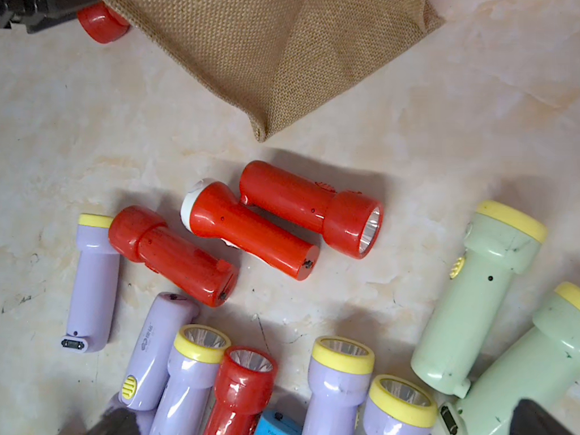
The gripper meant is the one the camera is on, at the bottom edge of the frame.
Do you know how far the fingertips are from the red flashlight at (139,234)? Tell me briefly. About 0.300 meters.
